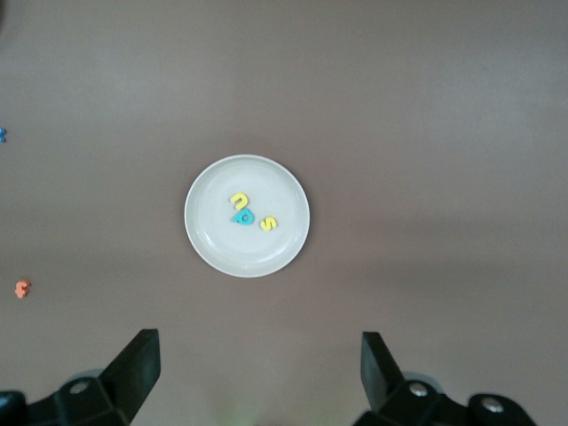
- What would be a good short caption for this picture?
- A robot gripper hovers near a white plate holding three small colourful pieces.
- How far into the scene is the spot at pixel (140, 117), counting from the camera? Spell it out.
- Twenty-one inches
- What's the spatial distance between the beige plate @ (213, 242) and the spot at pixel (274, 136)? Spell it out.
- Eight inches
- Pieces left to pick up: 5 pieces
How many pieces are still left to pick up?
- There are 5 pieces left to pick up.
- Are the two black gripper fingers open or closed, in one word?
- Open
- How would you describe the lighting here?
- Soft and rather dim
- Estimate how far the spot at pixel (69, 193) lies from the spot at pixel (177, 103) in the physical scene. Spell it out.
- Nine inches
